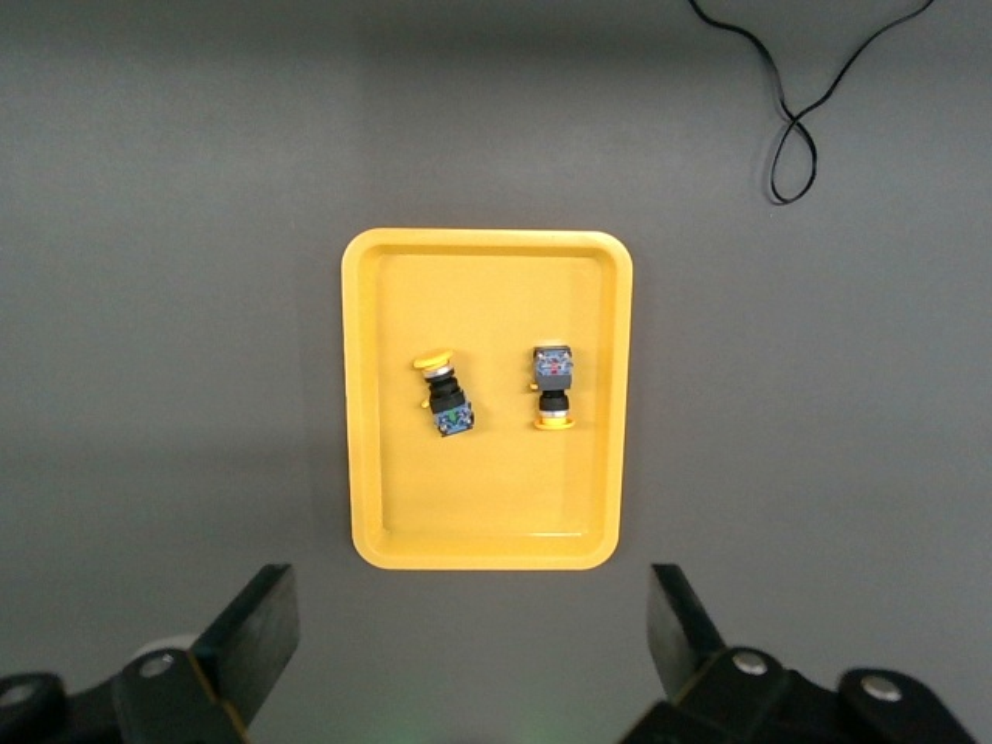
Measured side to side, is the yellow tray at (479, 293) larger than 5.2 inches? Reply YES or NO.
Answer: YES
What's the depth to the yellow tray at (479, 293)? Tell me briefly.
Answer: 22.7 inches from the camera.
